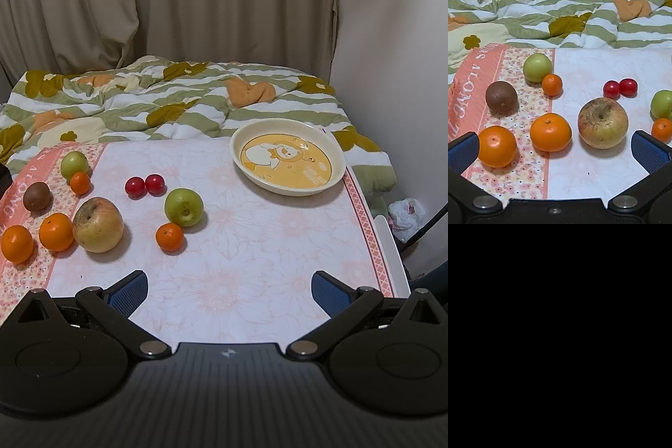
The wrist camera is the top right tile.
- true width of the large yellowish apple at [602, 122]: 69 millimetres
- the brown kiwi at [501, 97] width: 51 millimetres
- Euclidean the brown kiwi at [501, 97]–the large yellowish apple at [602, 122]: 161 millimetres
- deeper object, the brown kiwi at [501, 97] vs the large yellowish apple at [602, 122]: The brown kiwi
